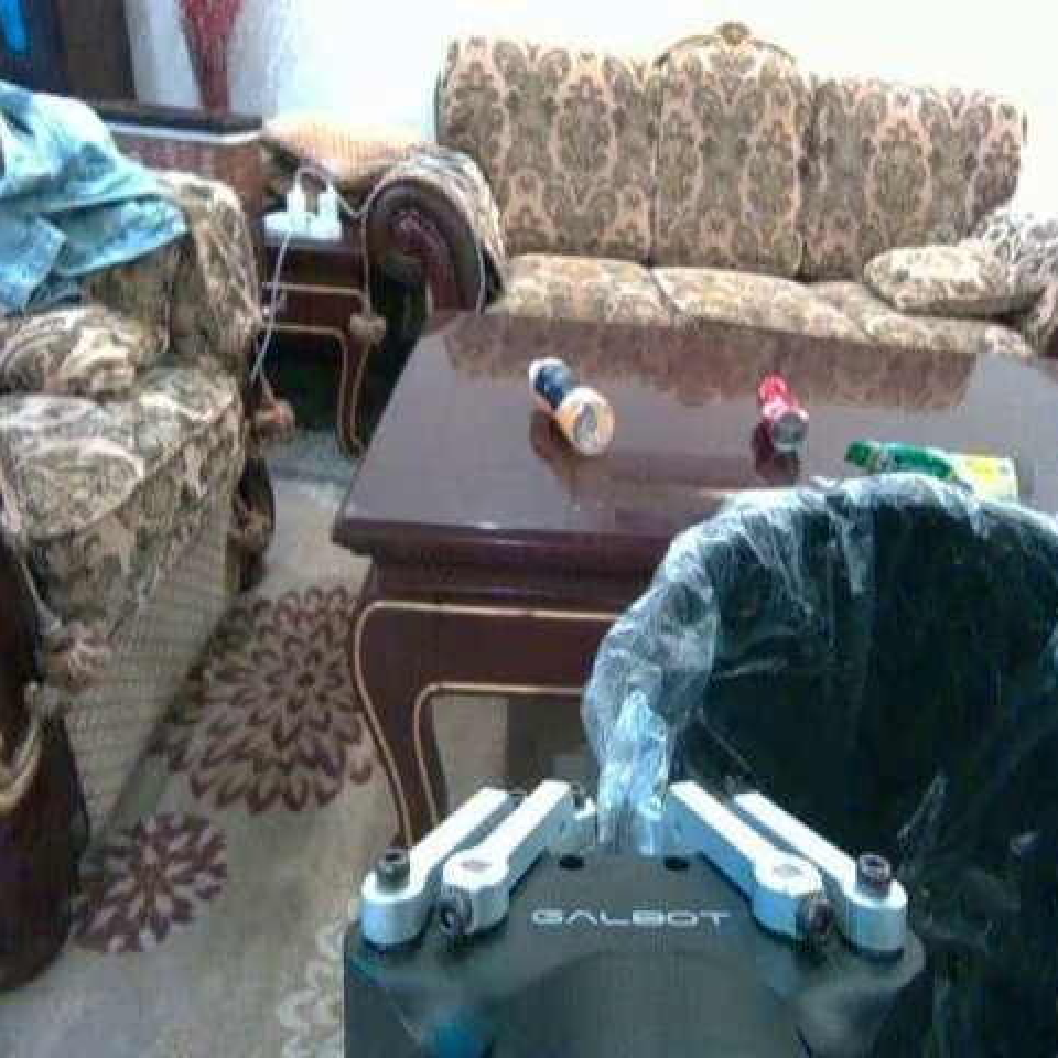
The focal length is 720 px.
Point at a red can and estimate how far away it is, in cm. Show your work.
Pixel: (779, 408)
Edges: (765, 380), (798, 447)
Size in pixels = √((798 − 765)² + (447 − 380)²) = 75 px
Real size ≈ 11.9 cm
Distance from the camera = focal length × real size / size in pixels = 720 × 11.9 / 75 = 114.2 cm
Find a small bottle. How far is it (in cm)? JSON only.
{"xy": [578, 408], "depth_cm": 101.1}
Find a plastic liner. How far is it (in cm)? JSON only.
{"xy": [955, 684], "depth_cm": 25.7}
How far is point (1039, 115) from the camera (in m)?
2.717
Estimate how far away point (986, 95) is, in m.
2.446
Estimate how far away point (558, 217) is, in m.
2.426
